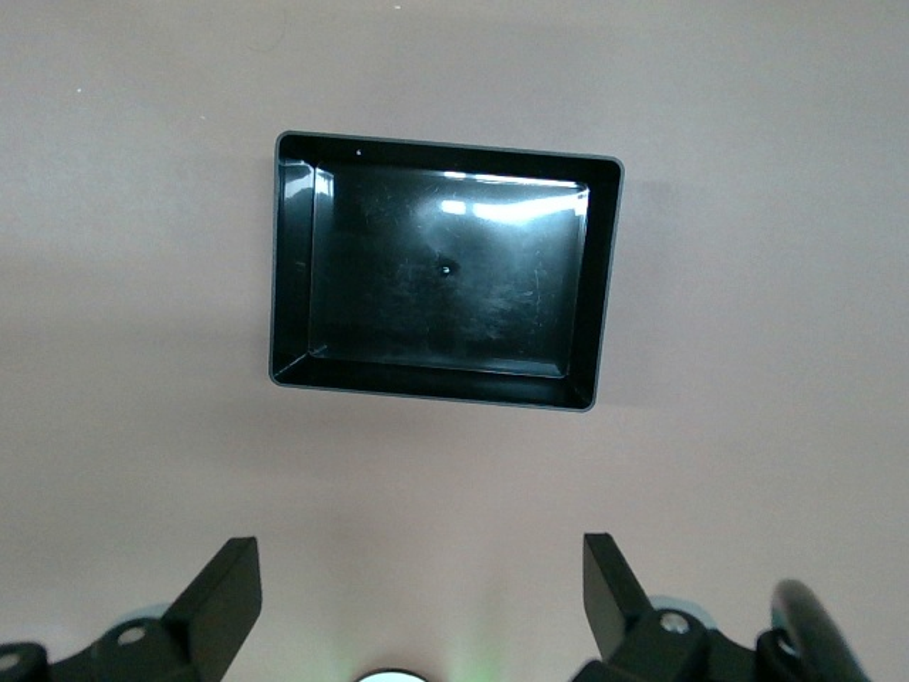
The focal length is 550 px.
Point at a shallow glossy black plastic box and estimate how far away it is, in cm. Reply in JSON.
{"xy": [443, 269], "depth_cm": 61.9}
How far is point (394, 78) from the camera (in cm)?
58.8
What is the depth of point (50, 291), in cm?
64.1
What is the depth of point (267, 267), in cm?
62.9
